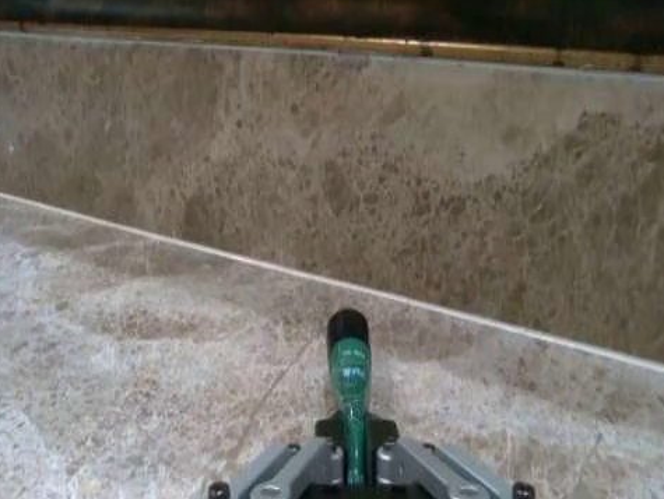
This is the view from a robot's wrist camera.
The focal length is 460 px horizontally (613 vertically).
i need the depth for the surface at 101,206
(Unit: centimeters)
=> 41.8 centimeters
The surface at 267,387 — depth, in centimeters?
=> 26.4 centimeters
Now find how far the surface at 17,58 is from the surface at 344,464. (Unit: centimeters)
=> 41.0 centimeters
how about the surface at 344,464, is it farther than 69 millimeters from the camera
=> Yes
